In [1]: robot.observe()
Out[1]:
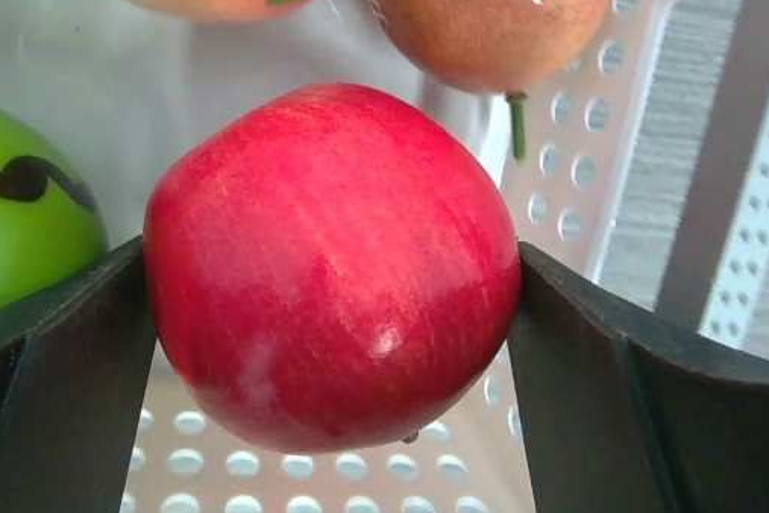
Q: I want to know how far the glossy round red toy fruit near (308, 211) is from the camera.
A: Its depth is about 4.0 inches.
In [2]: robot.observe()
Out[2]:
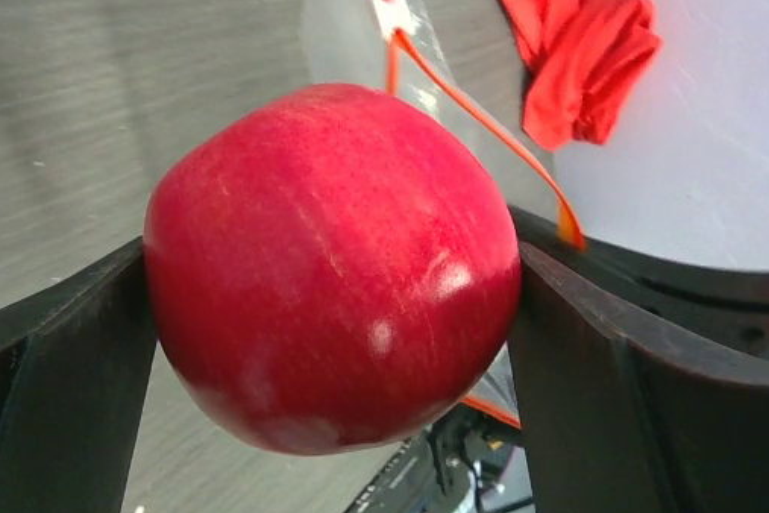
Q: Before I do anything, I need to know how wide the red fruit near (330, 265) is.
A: I'd put it at 2.8 inches.
